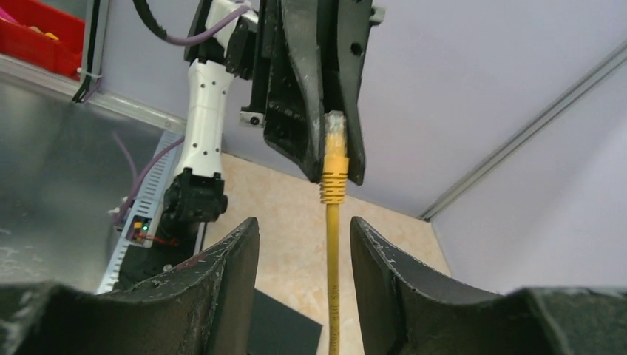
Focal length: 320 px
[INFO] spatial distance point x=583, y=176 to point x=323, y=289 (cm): 64.6
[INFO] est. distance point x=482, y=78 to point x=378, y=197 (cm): 44.4
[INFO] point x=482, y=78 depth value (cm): 75.1
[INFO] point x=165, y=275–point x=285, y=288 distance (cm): 56.5
